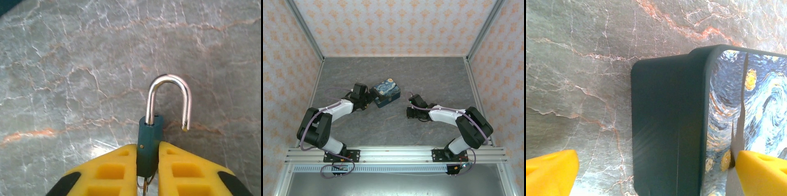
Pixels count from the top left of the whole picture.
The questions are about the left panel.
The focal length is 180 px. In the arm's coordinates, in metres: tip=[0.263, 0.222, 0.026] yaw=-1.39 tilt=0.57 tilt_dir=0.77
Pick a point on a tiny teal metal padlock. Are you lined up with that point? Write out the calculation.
Tiny teal metal padlock: at (149, 143)
Going straight down, the gripper lands at: (148, 151)
Gap right in the picture ~ 0.003 m
Gap up in the picture ~ 0.008 m
Picture right, in the arm's axes = (cos(yaw), sin(yaw)) = (cos(-1.39), sin(-1.39)) = (0.180, -0.984)
Picture up, in the arm's axes = (-sin(yaw), cos(yaw)) = (0.984, 0.180)
Move = gap right * picture right + gap up * picture up = 0.003 * (0.180, -0.984) + 0.008 * (0.984, 0.180) = (0.008, -0.002) m
Goal = tip + move = (0.263, 0.222) + (0.008, -0.002) = (0.271, 0.220) m
Length of the move = sqrt(0.008**2 + (-0.002)**2) = 0.008 m
Lined up (within 0.02 m)? 0.008 < 0.02, so yes
